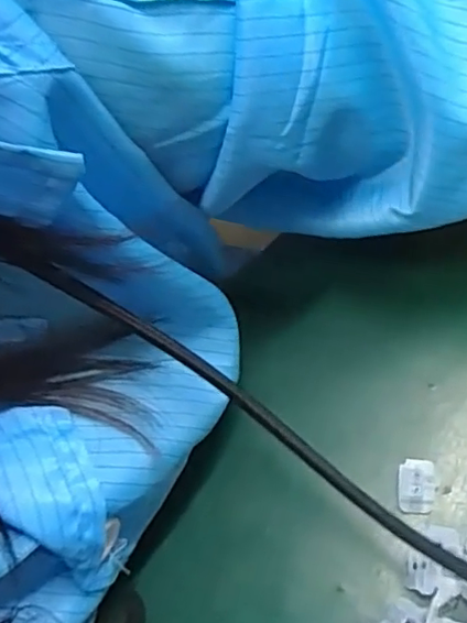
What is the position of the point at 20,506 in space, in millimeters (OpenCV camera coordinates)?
(-61, 58, 212)

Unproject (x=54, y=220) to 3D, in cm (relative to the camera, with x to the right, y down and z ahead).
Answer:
(-4.8, -2.6, 19.2)

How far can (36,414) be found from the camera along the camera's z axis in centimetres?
23.3

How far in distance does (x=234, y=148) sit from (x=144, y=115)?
3.0cm

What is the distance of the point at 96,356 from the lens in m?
0.245

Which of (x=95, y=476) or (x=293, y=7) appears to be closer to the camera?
(x=293, y=7)

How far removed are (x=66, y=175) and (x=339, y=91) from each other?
0.093 metres

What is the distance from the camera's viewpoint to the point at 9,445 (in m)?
0.222

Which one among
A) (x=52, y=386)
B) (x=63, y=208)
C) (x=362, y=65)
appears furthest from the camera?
(x=52, y=386)

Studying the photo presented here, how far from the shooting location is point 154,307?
0.237 metres

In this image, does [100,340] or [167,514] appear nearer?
[100,340]

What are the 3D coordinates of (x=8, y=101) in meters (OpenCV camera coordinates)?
(-0.054, -0.053, 0.170)

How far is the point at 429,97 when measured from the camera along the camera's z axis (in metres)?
0.199

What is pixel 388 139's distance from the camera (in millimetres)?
234

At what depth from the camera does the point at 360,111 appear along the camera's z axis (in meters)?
0.217

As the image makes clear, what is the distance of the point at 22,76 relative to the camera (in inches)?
6.61

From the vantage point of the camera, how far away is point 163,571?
0.931 ft

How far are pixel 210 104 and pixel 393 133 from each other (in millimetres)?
76

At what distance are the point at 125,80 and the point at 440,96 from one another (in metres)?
0.099

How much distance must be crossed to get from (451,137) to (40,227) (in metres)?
0.133

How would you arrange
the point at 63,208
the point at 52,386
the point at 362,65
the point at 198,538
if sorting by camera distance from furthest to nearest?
the point at 198,538 → the point at 52,386 → the point at 362,65 → the point at 63,208

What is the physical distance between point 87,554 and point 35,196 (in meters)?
0.115

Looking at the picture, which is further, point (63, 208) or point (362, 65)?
point (362, 65)
